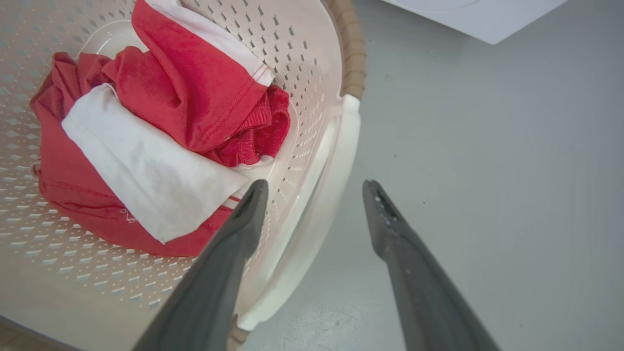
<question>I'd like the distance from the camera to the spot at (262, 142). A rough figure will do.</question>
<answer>It's about 9 inches away.</answer>
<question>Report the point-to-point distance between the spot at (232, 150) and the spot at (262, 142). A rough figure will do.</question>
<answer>I'd say 1 inch.</answer>
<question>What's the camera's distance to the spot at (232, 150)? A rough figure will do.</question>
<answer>Its depth is about 8 inches.</answer>
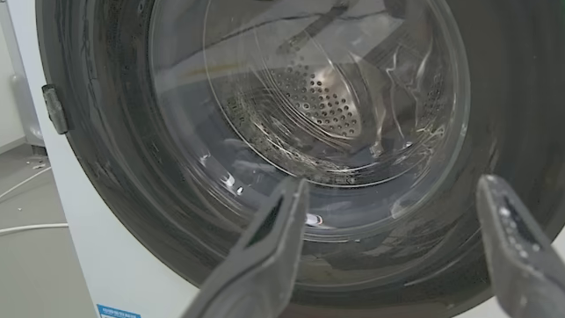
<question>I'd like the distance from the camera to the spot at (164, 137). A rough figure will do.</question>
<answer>It's about 19 inches away.</answer>
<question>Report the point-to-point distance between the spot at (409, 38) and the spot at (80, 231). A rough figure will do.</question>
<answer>I'd say 19 inches.</answer>
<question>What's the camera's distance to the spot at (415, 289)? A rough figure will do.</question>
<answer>Its depth is about 16 inches.</answer>
